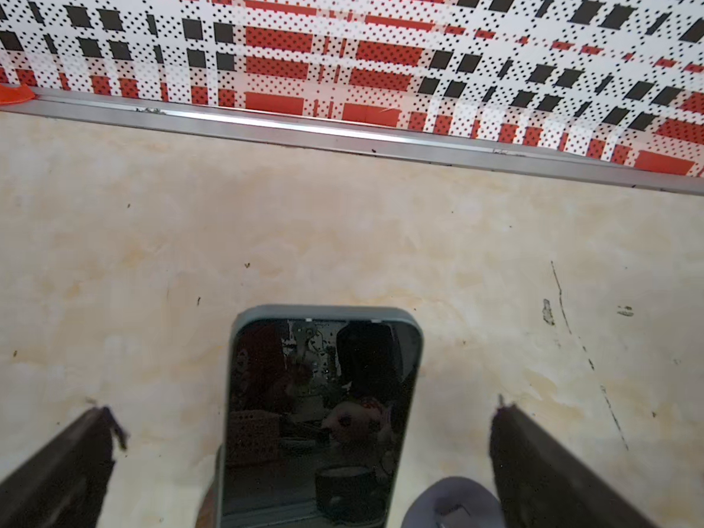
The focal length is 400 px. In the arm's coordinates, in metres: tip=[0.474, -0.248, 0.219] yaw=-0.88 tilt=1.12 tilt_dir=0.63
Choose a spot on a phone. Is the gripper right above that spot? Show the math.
Phone: pixel (322, 365)
Going straight down, the gripper lands at: (276, 464)
Error right in the picture ≈ 0.013 m
Error up in the picture ≈ 0.025 m
Picture right, in the arm's axes = (cos(yaw), sin(yaw)) = (cos(-0.88), sin(-0.88)) = (0.637, -0.771)
Picture up, in the arm's axes = (-sin(yaw), cos(yaw)) = (0.771, 0.637)
Move = error right × picture right + error up × picture up = 0.013 × (0.637, -0.771) + 0.025 × (0.771, 0.637) = (0.028, 0.006) m
Goal = tip + move = (0.474, -0.248) + (0.028, 0.006) = (0.502, -0.242) m
Length of the move = √(0.028² + 0.006²) = 0.029 m
Lined up (within 0.02 m)? 0.029 ≥ 0.02, so no
